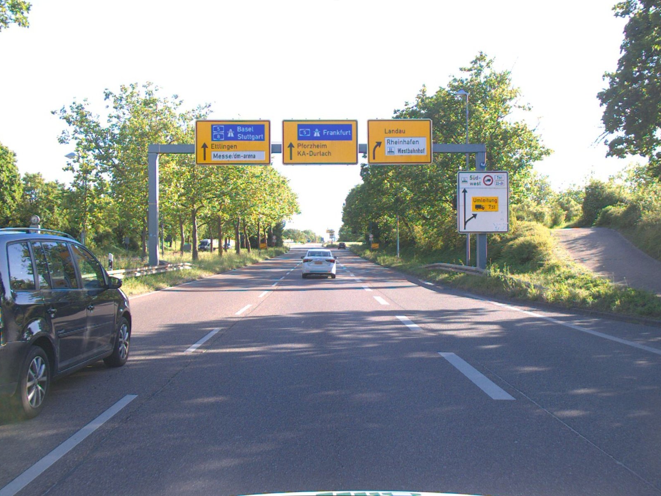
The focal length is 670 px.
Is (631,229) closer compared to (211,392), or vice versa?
(211,392)

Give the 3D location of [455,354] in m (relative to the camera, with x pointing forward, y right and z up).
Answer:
(10.28, 1.93, -1.56)

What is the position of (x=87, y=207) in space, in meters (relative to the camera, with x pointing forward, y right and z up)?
(29.34, -10.68, 1.69)

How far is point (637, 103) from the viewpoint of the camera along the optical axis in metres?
17.5

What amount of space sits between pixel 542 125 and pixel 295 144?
43.1 feet

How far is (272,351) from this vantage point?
404 inches

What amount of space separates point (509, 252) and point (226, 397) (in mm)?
23774

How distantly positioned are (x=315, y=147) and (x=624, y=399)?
80.4ft

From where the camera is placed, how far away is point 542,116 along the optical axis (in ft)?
112

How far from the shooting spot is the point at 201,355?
31.8ft

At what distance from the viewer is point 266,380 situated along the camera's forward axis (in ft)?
26.2

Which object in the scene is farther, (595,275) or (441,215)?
(441,215)

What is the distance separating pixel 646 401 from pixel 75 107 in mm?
35900

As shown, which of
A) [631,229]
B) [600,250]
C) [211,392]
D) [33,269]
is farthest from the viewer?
[631,229]

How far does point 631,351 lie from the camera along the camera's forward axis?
34.6 feet

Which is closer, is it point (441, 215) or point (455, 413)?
point (455, 413)

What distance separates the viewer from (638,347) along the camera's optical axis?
1113cm

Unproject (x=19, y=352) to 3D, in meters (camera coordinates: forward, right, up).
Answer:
(5.57, -2.59, -0.83)

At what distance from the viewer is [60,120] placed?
37.0m

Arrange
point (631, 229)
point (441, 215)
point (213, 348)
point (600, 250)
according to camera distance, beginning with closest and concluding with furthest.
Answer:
point (213, 348)
point (600, 250)
point (631, 229)
point (441, 215)

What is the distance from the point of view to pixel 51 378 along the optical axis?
20.8 feet

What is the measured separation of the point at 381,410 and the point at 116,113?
34815 millimetres

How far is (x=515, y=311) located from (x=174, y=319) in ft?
28.6
